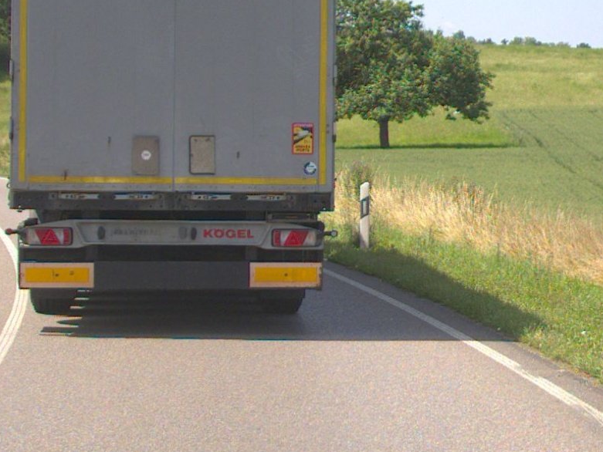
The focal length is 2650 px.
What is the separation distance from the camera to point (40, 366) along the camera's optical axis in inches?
714

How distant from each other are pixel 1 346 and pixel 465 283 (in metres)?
8.15

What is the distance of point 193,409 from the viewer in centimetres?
1536

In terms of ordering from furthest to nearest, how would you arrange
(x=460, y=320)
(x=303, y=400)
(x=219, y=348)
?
(x=460, y=320), (x=219, y=348), (x=303, y=400)

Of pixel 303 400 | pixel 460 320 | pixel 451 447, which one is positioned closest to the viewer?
pixel 451 447

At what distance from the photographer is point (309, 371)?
1778 cm

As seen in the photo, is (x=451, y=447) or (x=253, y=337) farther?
(x=253, y=337)

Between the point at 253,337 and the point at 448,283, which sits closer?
the point at 253,337

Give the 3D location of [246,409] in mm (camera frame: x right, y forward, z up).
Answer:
(-313, 15274, -1050)

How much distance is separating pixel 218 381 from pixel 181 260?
4.69 metres

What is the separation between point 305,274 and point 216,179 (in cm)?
101

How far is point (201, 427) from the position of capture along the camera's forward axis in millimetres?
14461

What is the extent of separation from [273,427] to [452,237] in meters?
19.2

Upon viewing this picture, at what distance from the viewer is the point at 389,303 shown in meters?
25.1

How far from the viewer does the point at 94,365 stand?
18.2 meters

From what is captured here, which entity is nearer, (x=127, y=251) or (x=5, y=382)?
(x=5, y=382)

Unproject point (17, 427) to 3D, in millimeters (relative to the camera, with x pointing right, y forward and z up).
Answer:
(-1531, 14424, -1084)

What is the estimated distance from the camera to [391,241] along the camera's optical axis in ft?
116

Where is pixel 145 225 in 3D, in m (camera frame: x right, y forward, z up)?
(-1.39, 23.73, 0.00)

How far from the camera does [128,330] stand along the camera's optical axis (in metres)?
21.4

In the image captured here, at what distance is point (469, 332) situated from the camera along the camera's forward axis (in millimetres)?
21297

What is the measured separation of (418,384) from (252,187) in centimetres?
370

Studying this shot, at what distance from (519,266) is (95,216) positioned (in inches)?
352
